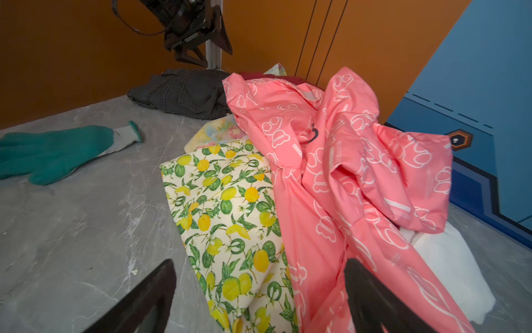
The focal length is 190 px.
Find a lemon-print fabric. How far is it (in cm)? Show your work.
Pixel: (219, 190)
Edges: (187, 252), (280, 233)
Span in pixels = √((280 - 187)² + (252 - 233)²) = 95 px
True span ≈ 13.3 cm
Distance = focal length × true span / span in pixels = 190 × 13.3 / 95 = 26.6 cm
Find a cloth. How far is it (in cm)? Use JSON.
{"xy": [359, 175], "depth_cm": 20.5}
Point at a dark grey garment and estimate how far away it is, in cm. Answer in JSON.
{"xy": [181, 91], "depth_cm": 45.7}
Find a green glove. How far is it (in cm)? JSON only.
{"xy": [47, 155], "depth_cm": 31.5}
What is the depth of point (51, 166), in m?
0.301
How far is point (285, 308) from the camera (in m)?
0.229
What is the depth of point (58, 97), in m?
0.450
